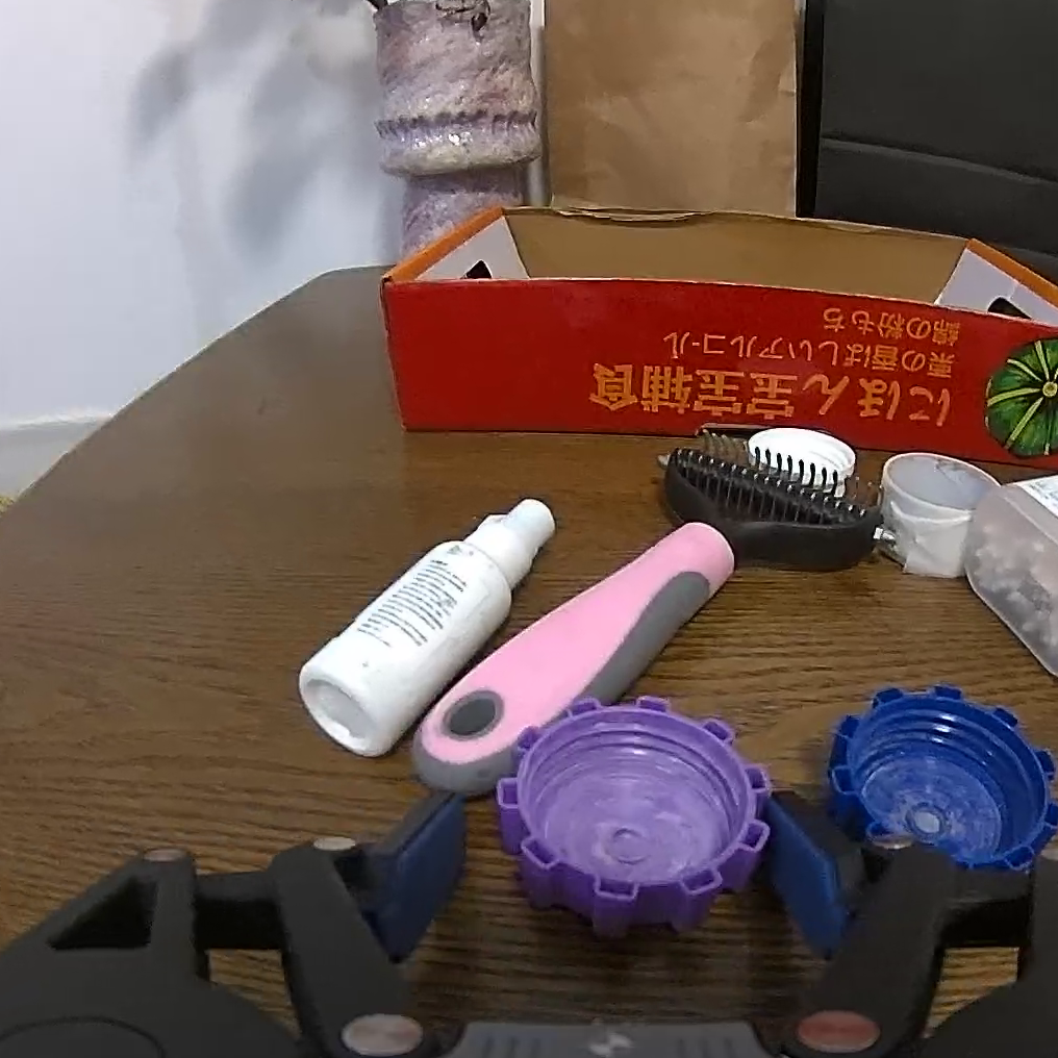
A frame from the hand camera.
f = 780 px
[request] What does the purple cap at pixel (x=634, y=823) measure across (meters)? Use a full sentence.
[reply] In reality, the purple cap at pixel (x=634, y=823) is 0.050 metres wide.
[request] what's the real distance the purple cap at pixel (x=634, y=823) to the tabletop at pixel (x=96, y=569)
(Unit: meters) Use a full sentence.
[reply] The purple cap at pixel (x=634, y=823) and the tabletop at pixel (x=96, y=569) are 0.237 metres apart.
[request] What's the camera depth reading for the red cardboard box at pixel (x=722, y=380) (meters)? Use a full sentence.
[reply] In this image, the depth of the red cardboard box at pixel (x=722, y=380) is roughly 0.305 metres.
